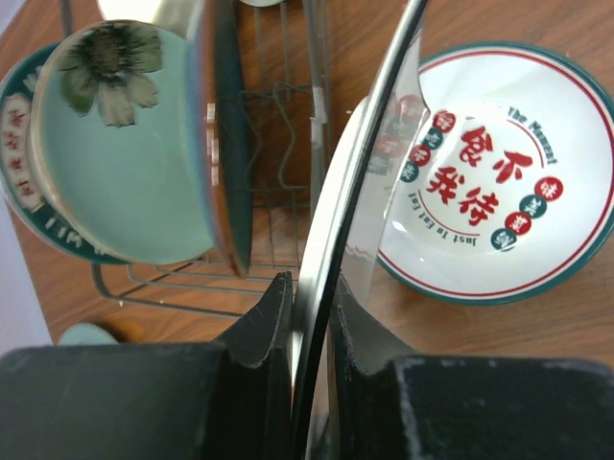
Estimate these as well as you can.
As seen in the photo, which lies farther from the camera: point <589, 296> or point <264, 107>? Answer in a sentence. Between point <589, 296> and point <264, 107>, the object deeper in the scene is point <264, 107>.
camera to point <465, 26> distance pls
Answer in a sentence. The distance between the camera and point <465, 26> comes out to 29.7 cm.
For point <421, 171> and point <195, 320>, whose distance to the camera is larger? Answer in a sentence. Of point <421, 171> and point <195, 320>, the one farther from the camera is point <195, 320>.
